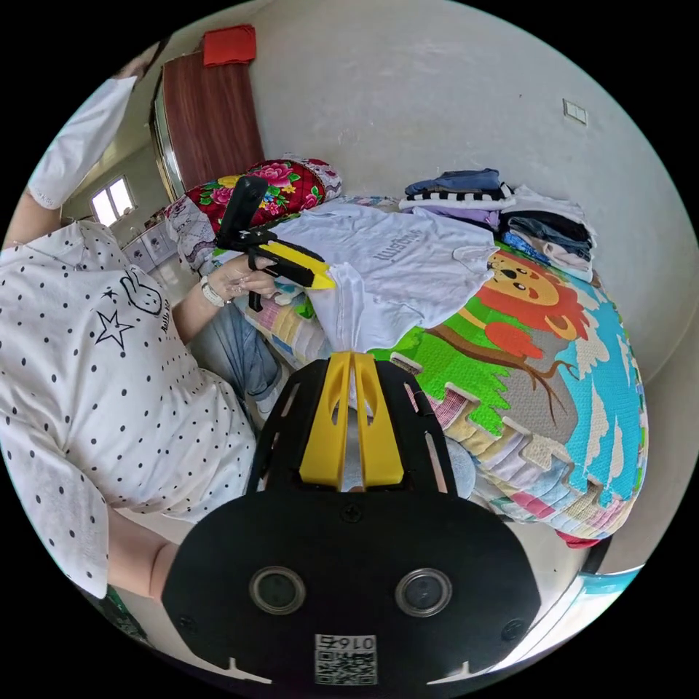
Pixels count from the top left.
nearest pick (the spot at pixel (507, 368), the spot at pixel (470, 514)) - The spot at pixel (470, 514).
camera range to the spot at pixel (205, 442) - 23 centimetres.
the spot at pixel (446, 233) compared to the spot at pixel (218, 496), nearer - The spot at pixel (218, 496).
